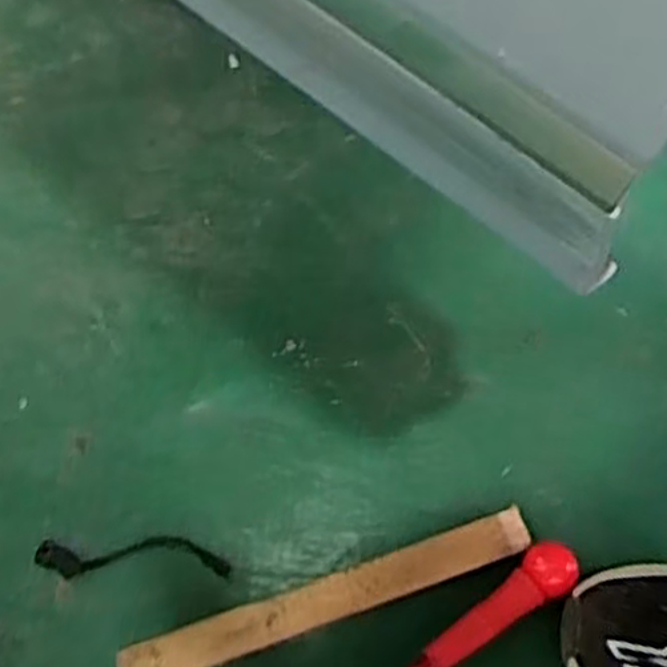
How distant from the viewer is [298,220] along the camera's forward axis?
2.307 ft

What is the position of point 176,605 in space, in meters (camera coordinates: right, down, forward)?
(-0.103, 0.178, 0.595)

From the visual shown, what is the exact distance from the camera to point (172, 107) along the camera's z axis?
2.348 feet

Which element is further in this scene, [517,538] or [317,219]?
[317,219]

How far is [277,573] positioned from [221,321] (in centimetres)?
18.3

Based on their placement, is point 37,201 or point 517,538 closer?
point 517,538

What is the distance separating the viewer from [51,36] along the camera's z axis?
2.387 ft

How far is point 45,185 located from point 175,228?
104 millimetres

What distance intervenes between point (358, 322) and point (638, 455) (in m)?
0.219

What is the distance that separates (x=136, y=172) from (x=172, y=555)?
0.289 meters

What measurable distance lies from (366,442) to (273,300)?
12.4 cm

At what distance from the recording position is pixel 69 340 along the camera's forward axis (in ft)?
2.149

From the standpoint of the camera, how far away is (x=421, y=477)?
651 millimetres

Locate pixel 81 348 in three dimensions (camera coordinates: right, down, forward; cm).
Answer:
(-18.1, 1.0, 65.4)

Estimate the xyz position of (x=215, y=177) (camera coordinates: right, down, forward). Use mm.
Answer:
(-91, -119, 705)

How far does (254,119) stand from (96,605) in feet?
1.261

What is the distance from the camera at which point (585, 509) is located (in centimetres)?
64.6

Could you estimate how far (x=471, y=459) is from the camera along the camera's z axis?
65.8 centimetres

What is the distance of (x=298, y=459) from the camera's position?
0.650 m

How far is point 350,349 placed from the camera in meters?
0.677
